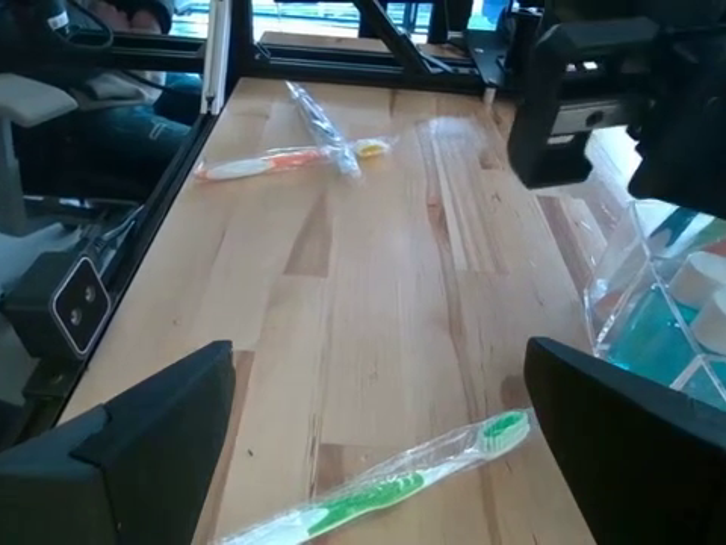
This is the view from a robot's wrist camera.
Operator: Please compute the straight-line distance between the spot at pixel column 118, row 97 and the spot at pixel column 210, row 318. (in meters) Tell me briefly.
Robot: Just about 0.806 meters.
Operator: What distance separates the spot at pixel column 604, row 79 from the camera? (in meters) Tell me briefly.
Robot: Roughly 0.161 meters.
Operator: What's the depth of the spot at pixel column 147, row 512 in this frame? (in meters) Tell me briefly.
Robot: Its depth is about 0.067 meters.
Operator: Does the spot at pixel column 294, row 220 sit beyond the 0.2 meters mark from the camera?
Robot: Yep.
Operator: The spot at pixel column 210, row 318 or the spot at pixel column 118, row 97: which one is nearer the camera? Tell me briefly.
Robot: The spot at pixel column 210, row 318 is nearer.
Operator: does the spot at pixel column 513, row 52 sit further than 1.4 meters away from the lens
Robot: Nope.
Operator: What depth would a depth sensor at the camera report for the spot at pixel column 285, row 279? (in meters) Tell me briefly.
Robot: The camera is 0.335 meters from the spot at pixel column 285, row 279.
